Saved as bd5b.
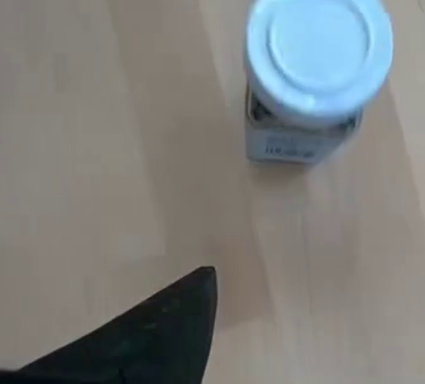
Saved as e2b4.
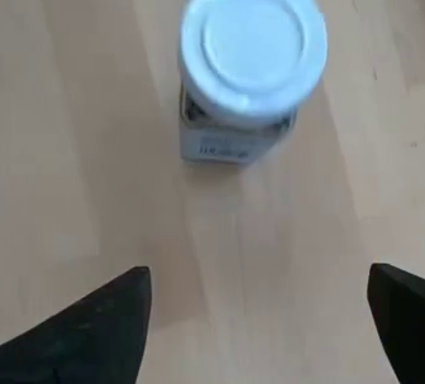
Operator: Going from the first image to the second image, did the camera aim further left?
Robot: No
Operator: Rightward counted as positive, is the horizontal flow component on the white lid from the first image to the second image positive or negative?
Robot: Negative
